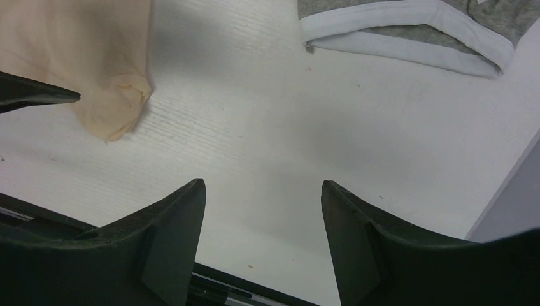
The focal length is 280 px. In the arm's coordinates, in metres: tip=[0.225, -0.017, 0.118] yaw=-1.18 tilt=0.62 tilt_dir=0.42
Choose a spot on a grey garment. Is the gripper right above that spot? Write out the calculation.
Grey garment: pixel (507, 16)
Going straight down, the gripper lands at: (267, 141)
Offset right in the picture ≈ 0.191 m
Offset up in the picture ≈ 0.106 m
Picture right, in the arm's axes = (cos(yaw), sin(yaw)) = (cos(-1.18), sin(-1.18)) = (0.381, -0.925)
Picture up, in the arm's axes = (-sin(yaw), cos(yaw)) = (0.925, 0.381)
Move = offset right × picture right + offset up × picture up = 0.191 × (0.381, -0.925) + 0.106 × (0.925, 0.381) = (0.171, -0.136) m
Target = tip + move = (0.225, -0.017) + (0.171, -0.136) = (0.396, -0.153) m
Length of the move = √(0.171² + (-0.136)²) = 0.218 m
Lined up (within 0.02 m)? 0.218 ≥ 0.02, so no
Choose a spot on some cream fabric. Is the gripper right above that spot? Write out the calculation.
Cream fabric: pixel (74, 41)
Going straight down, the gripper lands at: (267, 141)
Offset right in the picture ≈ -0.168 m
Offset up in the picture ≈ 0.090 m
Picture right, in the arm's axes = (cos(yaw), sin(yaw)) = (cos(-1.18), sin(-1.18)) = (0.381, -0.925)
Picture up, in the arm's axes = (-sin(yaw), cos(yaw)) = (0.925, 0.381)
Move = offset right × picture right + offset up × picture up = -0.168 × (0.381, -0.925) + 0.090 × (0.925, 0.381) = (0.019, 0.190) m
Target = tip + move = (0.225, -0.017) + (0.019, 0.190) = (0.244, 0.173) m
Length of the move = √(0.019² + 0.190²) = 0.191 m
Lined up (within 0.02 m)? 0.191 ≥ 0.02, so no
